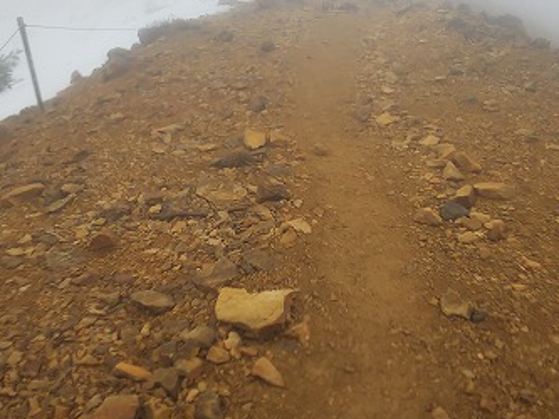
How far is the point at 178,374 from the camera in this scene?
4868 millimetres

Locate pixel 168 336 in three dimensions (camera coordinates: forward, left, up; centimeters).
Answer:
(530, 113, -129)

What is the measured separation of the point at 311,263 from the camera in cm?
621

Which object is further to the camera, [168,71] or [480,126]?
[168,71]

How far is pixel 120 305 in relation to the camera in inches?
226

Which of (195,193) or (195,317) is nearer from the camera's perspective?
(195,317)

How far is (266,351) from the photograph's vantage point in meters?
5.12

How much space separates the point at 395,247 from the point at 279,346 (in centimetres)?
227

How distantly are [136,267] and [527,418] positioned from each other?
459 cm

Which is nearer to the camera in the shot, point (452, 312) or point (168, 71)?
point (452, 312)

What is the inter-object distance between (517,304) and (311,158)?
4.35 metres

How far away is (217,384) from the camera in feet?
15.8

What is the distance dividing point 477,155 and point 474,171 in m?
0.70

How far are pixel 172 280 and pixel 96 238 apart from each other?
135 cm

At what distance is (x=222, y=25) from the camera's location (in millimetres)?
17552

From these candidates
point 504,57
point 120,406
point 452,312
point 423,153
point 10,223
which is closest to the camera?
point 120,406

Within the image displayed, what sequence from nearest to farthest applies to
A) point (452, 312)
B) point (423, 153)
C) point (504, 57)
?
point (452, 312), point (423, 153), point (504, 57)

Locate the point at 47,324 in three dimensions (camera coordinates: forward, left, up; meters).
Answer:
(5.48, 2.44, -1.18)

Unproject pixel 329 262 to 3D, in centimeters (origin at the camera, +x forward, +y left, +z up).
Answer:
(627, -67, -65)

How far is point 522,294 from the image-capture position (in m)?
5.62

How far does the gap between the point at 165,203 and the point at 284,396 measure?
3.77 metres

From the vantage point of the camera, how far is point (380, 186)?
7854 mm

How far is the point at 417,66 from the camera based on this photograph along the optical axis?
13038 millimetres
